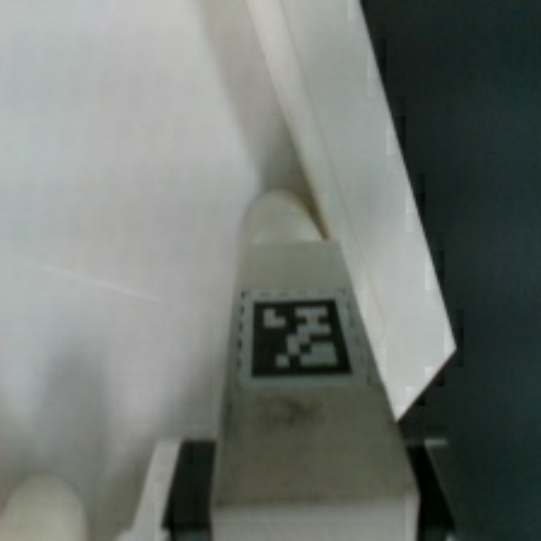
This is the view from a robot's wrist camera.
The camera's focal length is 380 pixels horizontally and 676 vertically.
Say the depth of the surface at 42,334. Give it in centimeters.
Answer: 14.7
How far would I have to move to get from the surface at 189,406 to the surface at 158,334 in a straight line (centimeters)?
Answer: 2.2
Find the depth of the surface at 90,327. Give it in centimeters.
Answer: 14.8
In this photo, does the surface at 189,406 lie less than 10 centimetres from the point the shot was taken from?
Answer: no
